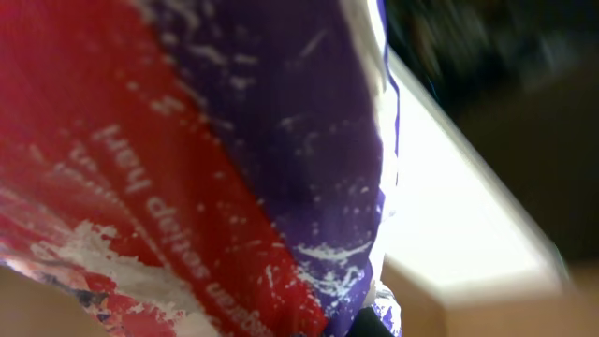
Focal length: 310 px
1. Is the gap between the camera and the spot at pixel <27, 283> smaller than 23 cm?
No.
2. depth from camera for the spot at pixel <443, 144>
Maybe 57.6 cm.
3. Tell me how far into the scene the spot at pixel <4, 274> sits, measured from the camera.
36.5 cm or so.
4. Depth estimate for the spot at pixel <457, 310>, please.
Roughly 104.6 cm.
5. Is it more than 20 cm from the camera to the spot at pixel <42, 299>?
Yes.
